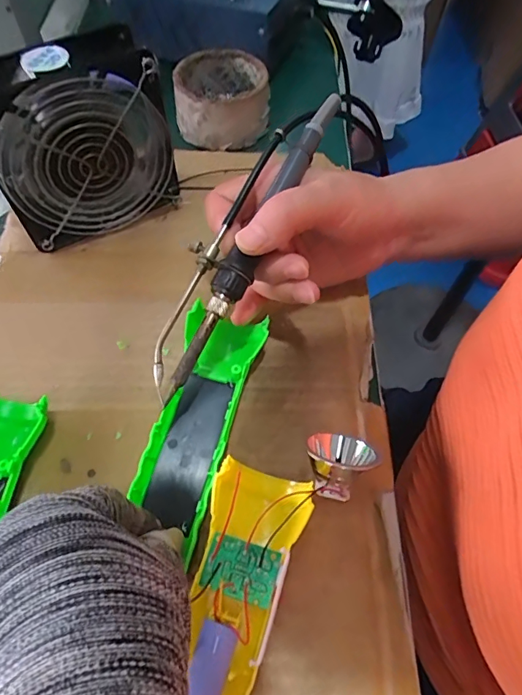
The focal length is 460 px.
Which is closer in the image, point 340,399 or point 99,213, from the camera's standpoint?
point 340,399

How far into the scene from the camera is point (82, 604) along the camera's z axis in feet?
0.45

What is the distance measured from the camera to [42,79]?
10.47 inches

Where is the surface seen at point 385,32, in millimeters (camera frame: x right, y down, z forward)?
(132, -335, 490)

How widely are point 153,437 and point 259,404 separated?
0.229 feet

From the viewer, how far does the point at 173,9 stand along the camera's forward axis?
1.464ft

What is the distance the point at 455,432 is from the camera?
0.908 feet

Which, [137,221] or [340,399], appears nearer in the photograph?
[340,399]

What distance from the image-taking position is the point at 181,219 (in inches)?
14.77

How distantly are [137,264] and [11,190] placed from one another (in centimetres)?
9.5

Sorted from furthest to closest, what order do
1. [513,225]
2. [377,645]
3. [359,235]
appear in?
[513,225] > [359,235] > [377,645]

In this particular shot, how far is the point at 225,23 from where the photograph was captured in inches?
17.92

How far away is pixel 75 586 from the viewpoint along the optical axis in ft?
0.46

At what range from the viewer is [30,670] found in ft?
0.41

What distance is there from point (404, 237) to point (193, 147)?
0.22 metres

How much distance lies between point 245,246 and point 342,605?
19.6 centimetres

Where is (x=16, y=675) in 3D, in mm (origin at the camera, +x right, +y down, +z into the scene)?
(-66, 89, 125)

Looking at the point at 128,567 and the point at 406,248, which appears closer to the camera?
the point at 128,567

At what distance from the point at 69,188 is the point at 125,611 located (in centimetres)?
27.5

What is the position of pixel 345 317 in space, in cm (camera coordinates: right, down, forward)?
(6.0, -2.1, 33.1)

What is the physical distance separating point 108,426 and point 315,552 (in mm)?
143

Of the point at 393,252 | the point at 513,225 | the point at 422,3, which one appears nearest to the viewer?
the point at 393,252

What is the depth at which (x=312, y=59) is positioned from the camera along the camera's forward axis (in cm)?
50.6
